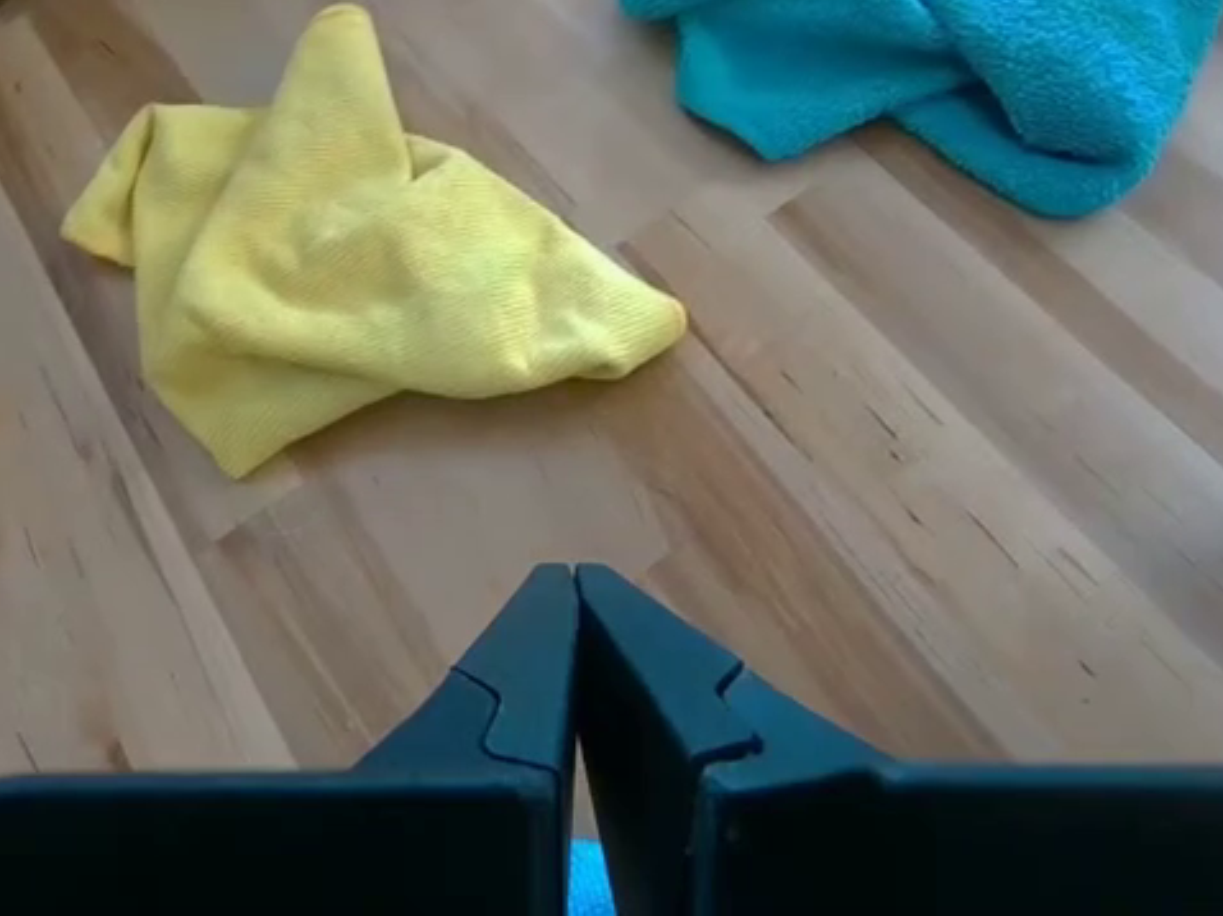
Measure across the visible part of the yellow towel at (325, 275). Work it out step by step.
Actual size ≈ 13.6 cm
Opposite edges: (147, 378), (498, 177)
Apparent size = √((498 - 147)² + (378 - 177)²) = 404 px
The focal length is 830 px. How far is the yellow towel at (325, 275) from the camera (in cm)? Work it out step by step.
Depth = focal length × actual size / apparent size = 830 × 13.6 / 404 = 27.9 cm
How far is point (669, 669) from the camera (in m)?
0.074
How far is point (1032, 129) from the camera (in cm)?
26.0
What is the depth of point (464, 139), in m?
0.314
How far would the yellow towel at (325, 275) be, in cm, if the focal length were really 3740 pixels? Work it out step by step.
Depth = focal length × actual size / apparent size = 3740 × 13.6 / 404 = 125.9 cm
